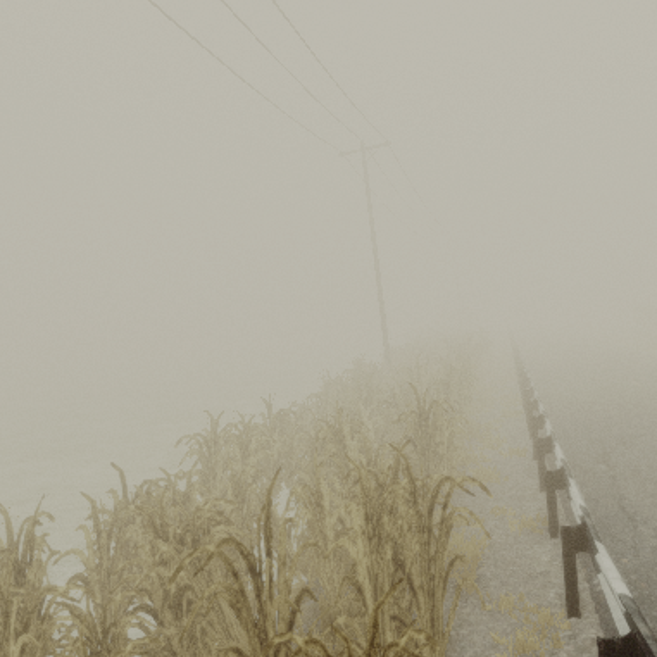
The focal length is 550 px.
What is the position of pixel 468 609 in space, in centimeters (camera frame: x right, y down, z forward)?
(159, 306, 635)

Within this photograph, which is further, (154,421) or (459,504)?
(154,421)

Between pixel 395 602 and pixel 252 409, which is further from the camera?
pixel 252 409

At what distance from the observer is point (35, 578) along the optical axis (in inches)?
252

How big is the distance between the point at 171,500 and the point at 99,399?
28.1m

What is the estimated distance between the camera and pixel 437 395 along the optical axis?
43.6ft

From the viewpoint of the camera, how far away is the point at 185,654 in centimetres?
576

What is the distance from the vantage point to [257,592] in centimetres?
437

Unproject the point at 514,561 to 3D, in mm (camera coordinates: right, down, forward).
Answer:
(2471, 2997, 7323)

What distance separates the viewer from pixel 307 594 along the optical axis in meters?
4.70

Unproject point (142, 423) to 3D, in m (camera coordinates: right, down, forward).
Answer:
(-7.23, 3.65, 24.22)

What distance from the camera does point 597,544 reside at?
5234 mm

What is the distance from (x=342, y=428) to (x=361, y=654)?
17.5 ft

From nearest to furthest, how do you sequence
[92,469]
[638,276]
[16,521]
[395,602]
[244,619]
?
[244,619] < [395,602] < [16,521] < [92,469] < [638,276]

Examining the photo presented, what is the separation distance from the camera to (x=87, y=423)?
25597mm

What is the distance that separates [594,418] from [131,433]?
16177mm

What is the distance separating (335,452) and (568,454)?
5.53m

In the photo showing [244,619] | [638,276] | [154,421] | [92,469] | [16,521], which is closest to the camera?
[244,619]

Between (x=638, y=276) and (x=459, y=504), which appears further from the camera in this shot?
(x=638, y=276)
